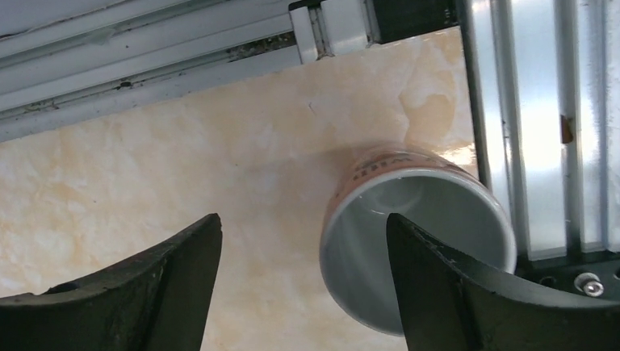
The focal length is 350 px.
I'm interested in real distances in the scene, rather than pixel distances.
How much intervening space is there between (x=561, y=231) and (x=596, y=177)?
0.036m

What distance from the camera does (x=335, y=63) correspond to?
18.9cm

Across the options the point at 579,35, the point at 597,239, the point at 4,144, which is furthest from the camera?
the point at 4,144

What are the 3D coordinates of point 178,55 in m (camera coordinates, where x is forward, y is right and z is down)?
(0.205, -0.077, -0.071)

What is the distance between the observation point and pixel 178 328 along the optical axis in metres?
0.098

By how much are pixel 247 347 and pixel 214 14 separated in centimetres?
22.5

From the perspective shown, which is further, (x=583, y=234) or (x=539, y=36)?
(x=583, y=234)

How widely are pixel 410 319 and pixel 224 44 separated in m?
0.171

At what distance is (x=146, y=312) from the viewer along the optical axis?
0.079 meters

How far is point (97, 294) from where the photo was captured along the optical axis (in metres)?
0.066

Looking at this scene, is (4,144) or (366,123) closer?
(366,123)

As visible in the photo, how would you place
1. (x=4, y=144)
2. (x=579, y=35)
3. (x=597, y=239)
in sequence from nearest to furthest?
1. (x=579, y=35)
2. (x=597, y=239)
3. (x=4, y=144)

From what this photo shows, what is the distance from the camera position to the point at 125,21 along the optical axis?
0.680 ft

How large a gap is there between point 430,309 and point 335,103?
5.02 inches

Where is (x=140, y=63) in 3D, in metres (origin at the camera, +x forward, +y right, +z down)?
(0.208, -0.101, -0.067)

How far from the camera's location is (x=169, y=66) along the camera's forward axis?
20.7 centimetres

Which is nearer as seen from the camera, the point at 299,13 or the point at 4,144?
the point at 299,13

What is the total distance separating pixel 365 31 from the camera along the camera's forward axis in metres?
0.195

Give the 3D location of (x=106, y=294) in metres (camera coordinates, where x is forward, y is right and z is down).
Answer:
(0.067, -0.039, 0.023)

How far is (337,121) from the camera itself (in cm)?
19.9

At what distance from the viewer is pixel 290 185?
0.214 meters

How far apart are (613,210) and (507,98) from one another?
0.090 metres

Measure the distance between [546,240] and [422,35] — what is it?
0.141m
